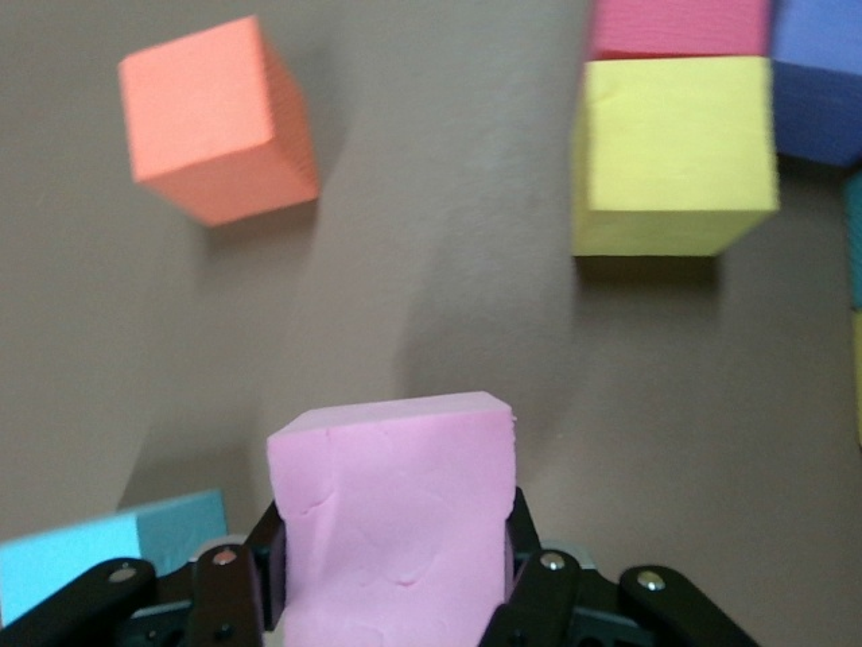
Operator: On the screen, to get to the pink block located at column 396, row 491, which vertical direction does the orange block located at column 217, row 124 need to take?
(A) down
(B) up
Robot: (A) down
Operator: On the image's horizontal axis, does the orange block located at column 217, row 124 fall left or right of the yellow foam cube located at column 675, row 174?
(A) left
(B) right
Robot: (A) left
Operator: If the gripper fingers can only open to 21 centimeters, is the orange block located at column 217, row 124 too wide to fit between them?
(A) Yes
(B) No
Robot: (B) No
